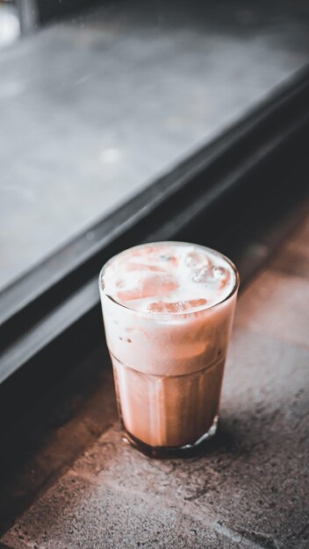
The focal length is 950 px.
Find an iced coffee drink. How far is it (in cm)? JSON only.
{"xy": [168, 340], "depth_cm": 56.1}
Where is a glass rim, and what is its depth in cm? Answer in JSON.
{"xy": [170, 314], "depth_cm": 55.6}
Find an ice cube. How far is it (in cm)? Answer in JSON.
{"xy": [148, 286], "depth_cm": 57.8}
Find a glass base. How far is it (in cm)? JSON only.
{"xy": [173, 450], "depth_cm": 62.7}
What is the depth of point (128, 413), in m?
0.62
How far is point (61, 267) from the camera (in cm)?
72.0
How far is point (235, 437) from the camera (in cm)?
64.6
